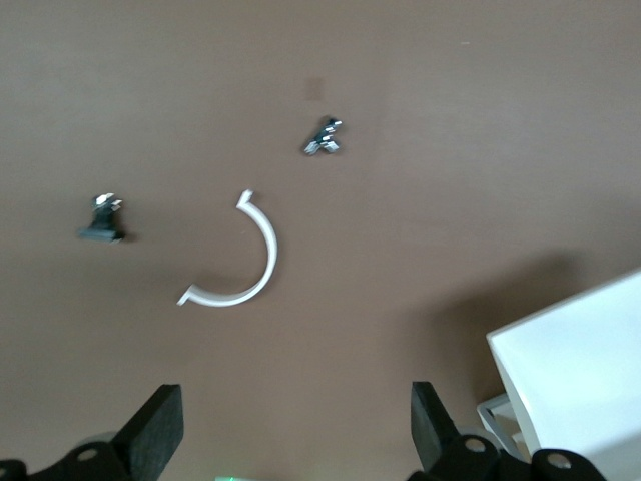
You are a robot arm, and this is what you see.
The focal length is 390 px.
Of the spot at <387, 335> and the spot at <539, 383>, the one nearer the lens is the spot at <539, 383>.
Of the spot at <483, 106> and the spot at <98, 466>, the one nearer the lens is the spot at <98, 466>.
Between the spot at <387, 335> and the spot at <590, 279>, the distance is 0.33 metres.
